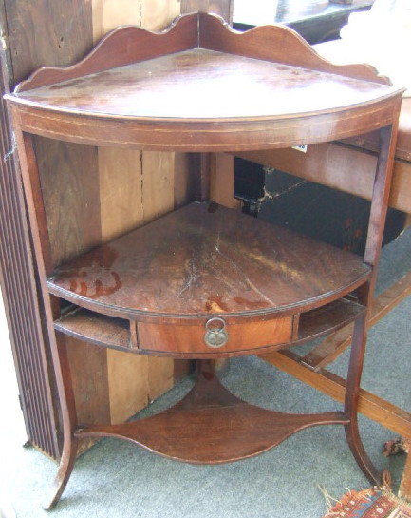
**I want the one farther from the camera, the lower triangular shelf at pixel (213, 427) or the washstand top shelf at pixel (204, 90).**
lower triangular shelf

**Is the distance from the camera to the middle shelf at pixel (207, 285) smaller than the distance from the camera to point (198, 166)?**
yes

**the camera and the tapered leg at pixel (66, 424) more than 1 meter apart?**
yes

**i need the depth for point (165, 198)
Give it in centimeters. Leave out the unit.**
205.3

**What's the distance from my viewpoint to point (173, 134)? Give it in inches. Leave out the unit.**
59.9

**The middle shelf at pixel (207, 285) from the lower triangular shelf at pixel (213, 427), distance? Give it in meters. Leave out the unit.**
0.380

